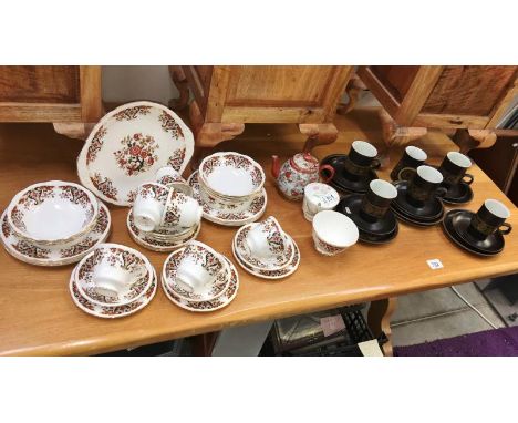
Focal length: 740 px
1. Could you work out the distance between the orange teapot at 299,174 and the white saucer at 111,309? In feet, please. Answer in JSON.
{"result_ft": 1.7}
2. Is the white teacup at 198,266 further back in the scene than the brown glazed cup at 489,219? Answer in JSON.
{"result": false}
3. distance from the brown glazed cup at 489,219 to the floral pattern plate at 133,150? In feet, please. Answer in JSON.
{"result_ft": 2.5}
